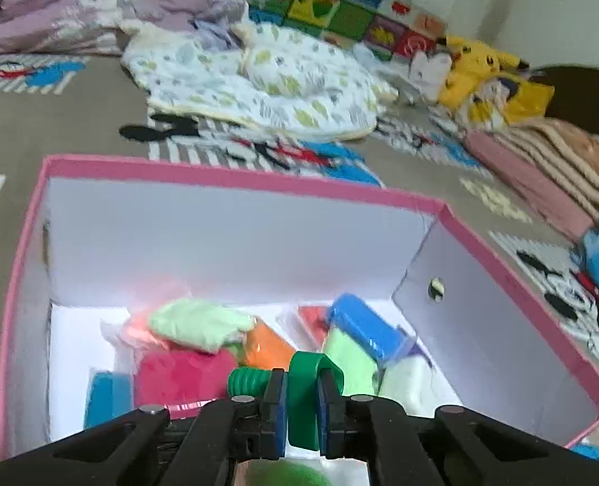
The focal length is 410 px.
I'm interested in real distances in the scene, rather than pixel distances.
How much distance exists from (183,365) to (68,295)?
98 mm

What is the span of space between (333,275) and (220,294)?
3.42 inches

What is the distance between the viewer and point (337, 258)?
302mm

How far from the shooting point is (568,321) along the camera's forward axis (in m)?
0.469

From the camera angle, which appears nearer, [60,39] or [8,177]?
[8,177]

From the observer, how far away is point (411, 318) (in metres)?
0.340

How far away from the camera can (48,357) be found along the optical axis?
0.658 ft

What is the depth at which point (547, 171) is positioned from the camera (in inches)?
36.40

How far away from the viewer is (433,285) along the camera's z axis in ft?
1.053

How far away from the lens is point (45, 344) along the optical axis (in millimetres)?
191

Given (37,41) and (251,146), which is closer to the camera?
(251,146)

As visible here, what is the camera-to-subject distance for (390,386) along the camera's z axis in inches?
9.07

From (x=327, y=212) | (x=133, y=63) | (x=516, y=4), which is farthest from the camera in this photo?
(x=516, y=4)

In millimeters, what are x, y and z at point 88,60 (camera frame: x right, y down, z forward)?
(-458, -409, 762)

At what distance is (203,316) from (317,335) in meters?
0.087

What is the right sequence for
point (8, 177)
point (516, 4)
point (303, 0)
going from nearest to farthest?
point (8, 177) → point (303, 0) → point (516, 4)

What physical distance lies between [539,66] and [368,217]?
1.721 metres

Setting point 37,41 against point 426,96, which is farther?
point 426,96

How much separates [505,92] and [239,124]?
3.884 feet

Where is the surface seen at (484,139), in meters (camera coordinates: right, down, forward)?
(0.537, -0.312, 1.103)

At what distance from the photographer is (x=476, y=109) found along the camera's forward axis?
1.431m

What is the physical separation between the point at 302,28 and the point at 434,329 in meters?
1.514

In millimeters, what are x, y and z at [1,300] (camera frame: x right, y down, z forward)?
(-199, 34, 222)
